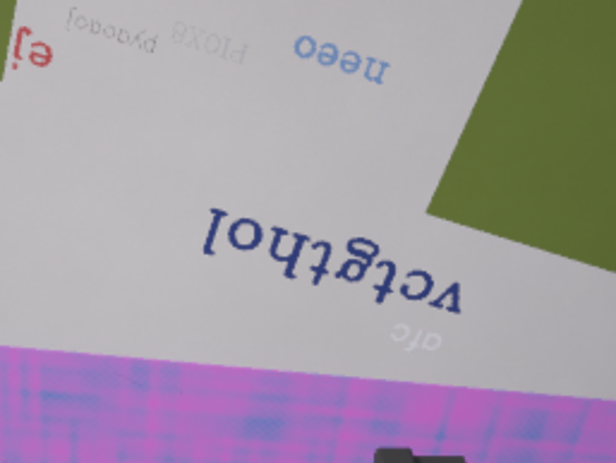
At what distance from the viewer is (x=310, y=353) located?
210 millimetres

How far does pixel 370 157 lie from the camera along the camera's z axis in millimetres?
190

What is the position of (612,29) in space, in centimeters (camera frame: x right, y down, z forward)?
(7.0, -4.6, 18.4)

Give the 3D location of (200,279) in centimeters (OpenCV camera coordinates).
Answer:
(-2.9, 1.3, 19.8)

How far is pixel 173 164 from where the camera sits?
186 mm

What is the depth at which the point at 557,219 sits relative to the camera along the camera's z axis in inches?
7.91

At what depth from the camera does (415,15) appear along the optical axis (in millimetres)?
179

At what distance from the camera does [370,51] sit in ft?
0.592

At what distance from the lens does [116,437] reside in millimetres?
214

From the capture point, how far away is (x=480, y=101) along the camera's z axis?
0.615 ft

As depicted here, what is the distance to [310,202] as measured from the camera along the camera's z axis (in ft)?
0.634
